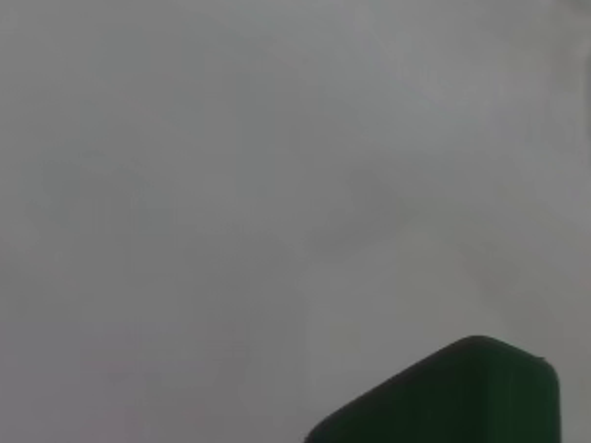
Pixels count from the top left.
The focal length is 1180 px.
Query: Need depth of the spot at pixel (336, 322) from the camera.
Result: The camera is separated from the spot at pixel (336, 322) by 31 centimetres.
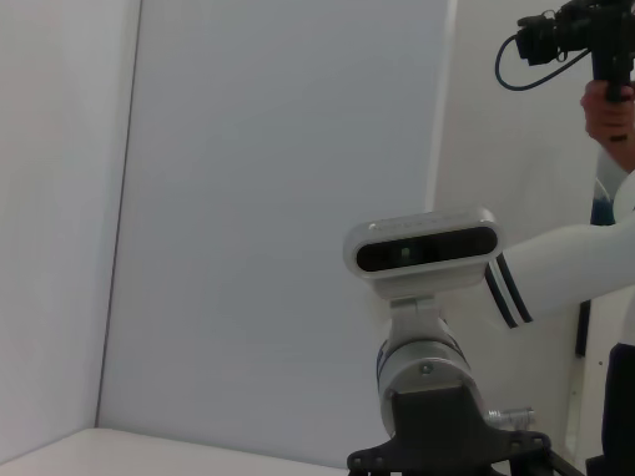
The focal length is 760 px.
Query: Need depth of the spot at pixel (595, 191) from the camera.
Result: The camera is separated from the spot at pixel (595, 191) by 191 centimetres.
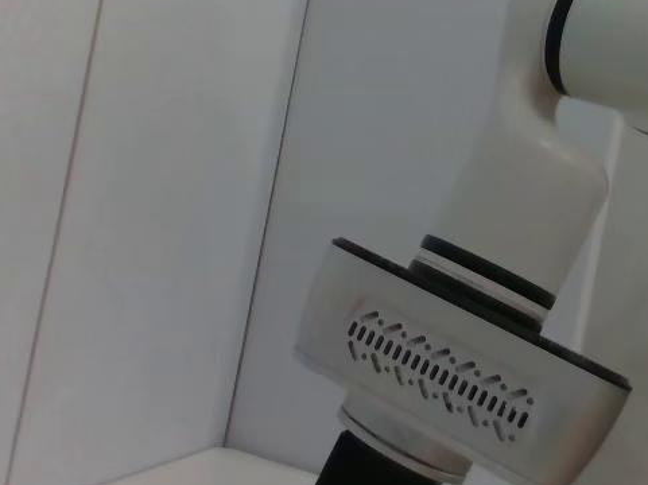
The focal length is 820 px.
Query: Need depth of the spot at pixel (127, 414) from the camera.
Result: The camera is separated from the spot at pixel (127, 414) by 82 centimetres.
